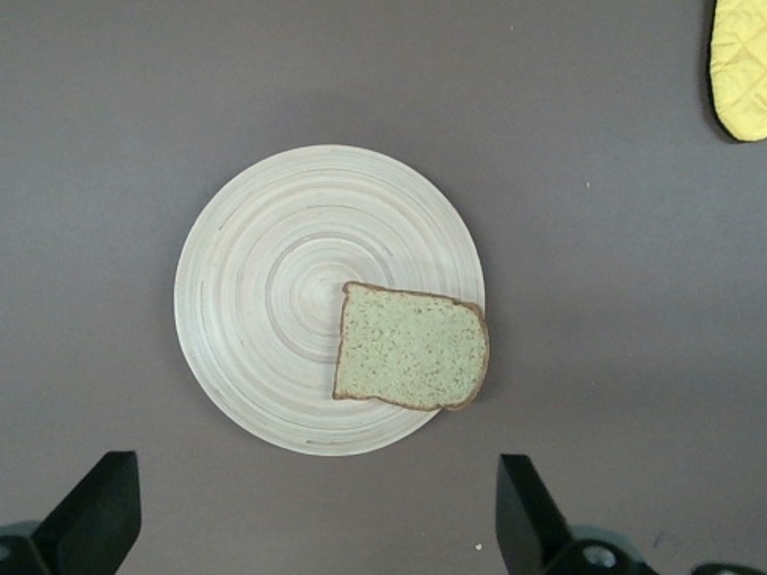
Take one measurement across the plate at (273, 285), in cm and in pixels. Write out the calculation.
True size: about 30.6 cm
Opposite edges: (260, 439), (385, 157)
Size in the image = sqrt((385 - 260)^2 + (439 - 157)^2) = 308 px
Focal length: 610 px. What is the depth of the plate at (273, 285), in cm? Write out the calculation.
Depth = focal length * true size / size in the image = 610 * 30.6 / 308 = 60.6 cm
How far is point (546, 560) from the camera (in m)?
0.112
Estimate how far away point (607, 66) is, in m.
0.624
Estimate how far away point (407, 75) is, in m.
0.627
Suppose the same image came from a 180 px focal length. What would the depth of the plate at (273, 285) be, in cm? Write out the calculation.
Depth = focal length * true size / size in the image = 180 * 30.6 / 308 = 17.9 cm
